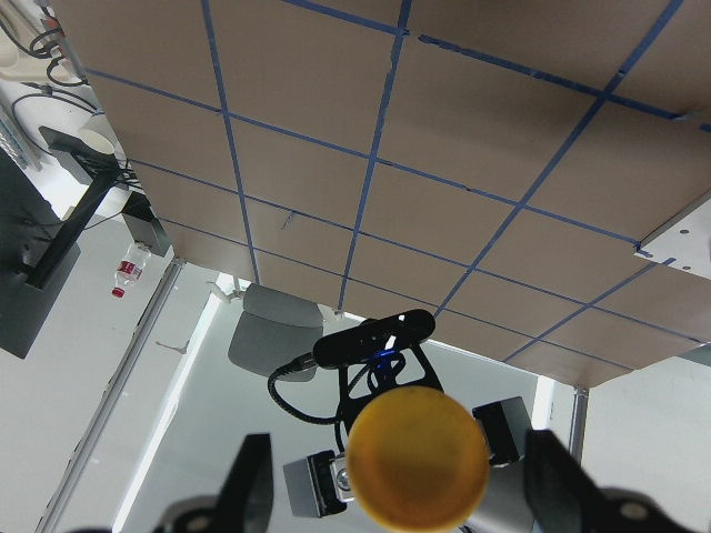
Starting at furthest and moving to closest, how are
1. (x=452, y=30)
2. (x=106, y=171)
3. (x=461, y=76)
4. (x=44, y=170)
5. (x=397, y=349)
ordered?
(x=44, y=170) > (x=106, y=171) > (x=461, y=76) > (x=452, y=30) > (x=397, y=349)

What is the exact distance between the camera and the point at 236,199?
1041mm

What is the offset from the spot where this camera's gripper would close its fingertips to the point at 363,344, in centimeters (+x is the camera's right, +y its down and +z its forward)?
(-1.0, -0.4, 19.1)

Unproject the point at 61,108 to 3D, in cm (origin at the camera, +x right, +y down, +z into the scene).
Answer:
(-62.2, -32.1, 106.0)

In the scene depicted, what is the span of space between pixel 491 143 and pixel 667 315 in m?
0.54

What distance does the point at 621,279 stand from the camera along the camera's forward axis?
89.7 centimetres

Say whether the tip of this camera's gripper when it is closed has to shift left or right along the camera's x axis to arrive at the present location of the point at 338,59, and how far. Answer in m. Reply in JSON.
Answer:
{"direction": "left", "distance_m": 0.040}

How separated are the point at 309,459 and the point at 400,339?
108 millimetres

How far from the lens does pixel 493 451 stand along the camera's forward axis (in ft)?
0.80

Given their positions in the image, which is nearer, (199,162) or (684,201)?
(684,201)

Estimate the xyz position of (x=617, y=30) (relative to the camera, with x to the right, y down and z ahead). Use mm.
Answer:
(251, -229, 504)

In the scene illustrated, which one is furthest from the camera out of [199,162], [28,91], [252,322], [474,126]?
[252,322]

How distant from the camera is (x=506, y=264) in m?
0.97

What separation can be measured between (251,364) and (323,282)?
3.597ft

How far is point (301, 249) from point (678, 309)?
759mm

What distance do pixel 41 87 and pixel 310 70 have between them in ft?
2.17

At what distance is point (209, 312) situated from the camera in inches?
97.63

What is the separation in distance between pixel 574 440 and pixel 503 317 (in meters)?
0.58

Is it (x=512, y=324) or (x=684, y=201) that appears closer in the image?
(x=684, y=201)

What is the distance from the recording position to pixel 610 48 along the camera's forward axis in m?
0.52

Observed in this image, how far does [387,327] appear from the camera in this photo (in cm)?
35.3

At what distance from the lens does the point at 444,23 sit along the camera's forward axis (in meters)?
0.55

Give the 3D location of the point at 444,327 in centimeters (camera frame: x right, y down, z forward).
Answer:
(21.6, 16.7, 134.3)

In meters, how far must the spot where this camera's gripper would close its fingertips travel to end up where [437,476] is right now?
0.03

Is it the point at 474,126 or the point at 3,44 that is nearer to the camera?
the point at 474,126

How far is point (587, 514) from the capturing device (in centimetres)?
11.2

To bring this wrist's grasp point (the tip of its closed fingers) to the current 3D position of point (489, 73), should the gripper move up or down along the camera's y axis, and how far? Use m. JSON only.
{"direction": "up", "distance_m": 0.279}
